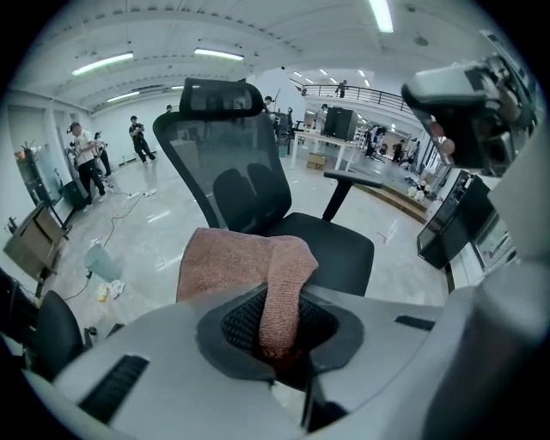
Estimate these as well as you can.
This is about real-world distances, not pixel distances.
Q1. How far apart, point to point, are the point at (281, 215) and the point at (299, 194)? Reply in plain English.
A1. I get 124.3 cm.

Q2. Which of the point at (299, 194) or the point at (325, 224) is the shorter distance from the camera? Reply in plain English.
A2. The point at (325, 224), I think.

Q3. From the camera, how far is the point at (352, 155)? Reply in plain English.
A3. It's roughly 251.1 cm from the lens.

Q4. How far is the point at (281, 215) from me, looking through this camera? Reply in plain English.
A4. It's roughly 71.2 cm from the lens.

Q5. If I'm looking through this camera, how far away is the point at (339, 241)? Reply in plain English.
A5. Around 52.9 cm.

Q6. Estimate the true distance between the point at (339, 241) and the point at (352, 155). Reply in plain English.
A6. approx 291.4 cm

